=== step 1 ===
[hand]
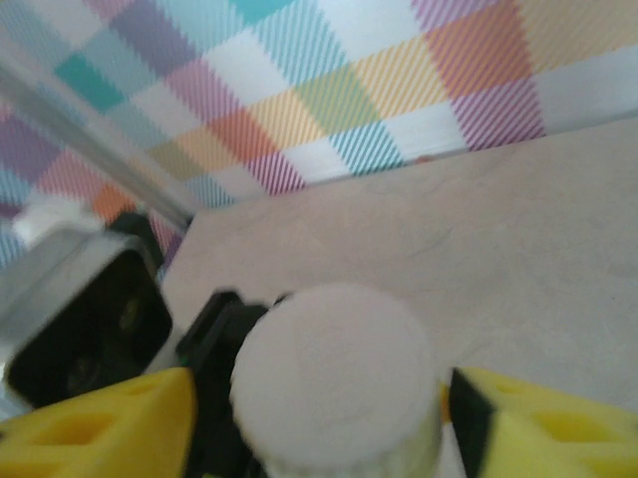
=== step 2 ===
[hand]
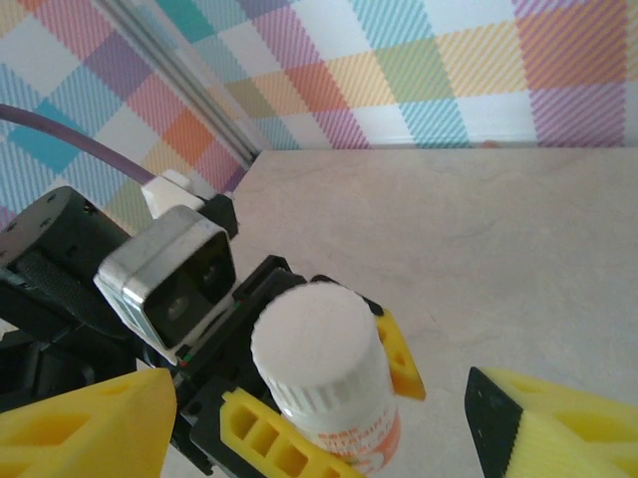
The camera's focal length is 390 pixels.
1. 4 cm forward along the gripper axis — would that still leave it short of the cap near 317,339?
No
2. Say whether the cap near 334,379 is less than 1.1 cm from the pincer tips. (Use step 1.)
No
